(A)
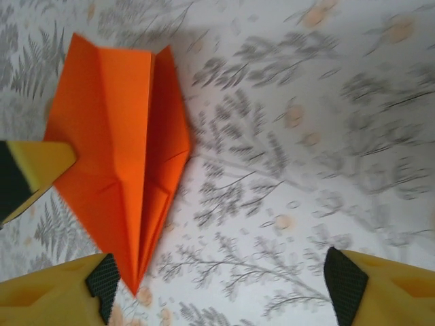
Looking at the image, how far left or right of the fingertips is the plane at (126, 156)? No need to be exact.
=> left by 3 in
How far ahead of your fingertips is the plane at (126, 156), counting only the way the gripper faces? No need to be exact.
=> approx. 5 in
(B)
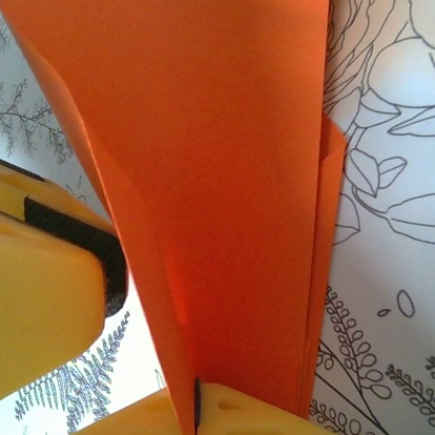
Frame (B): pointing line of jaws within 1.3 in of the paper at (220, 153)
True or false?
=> false
